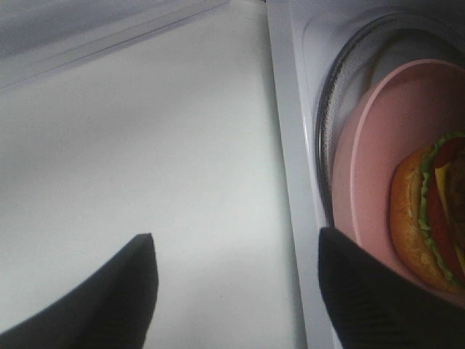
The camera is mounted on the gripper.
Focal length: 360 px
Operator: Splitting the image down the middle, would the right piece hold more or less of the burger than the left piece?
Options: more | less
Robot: more
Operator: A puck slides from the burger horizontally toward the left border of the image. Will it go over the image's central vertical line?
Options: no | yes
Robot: yes
